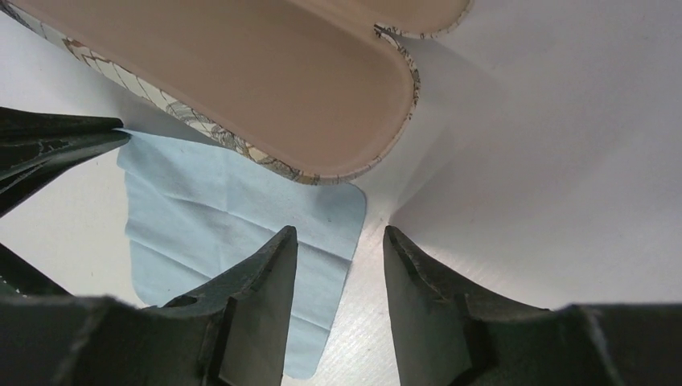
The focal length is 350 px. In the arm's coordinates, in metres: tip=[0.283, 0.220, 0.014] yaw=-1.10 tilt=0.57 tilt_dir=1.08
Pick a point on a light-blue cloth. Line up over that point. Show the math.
Light-blue cloth: pixel (211, 204)
Spot straight below the gripper: (346, 223)
Gap right in the image ≈ -0.073 m
Gap up in the image ≈ -0.003 m
Image right, in the arm's axes = (cos(yaw), sin(yaw)) = (cos(-1.10), sin(-1.10)) = (0.454, -0.891)
Image up, in the arm's axes = (-sin(yaw), cos(yaw)) = (0.891, 0.454)
Move = gap right · image right + gap up · image up = -0.073 · (0.454, -0.891) + (-0.003) · (0.891, 0.454) = (-0.036, 0.064) m
Target = tip + move = (0.283, 0.220) + (-0.036, 0.064) = (0.247, 0.284) m
Length of the move = √((-0.036)² + 0.064²) = 0.073 m
Lined up before moving (within 0.02 m)? 0.073 ≥ 0.02, so no
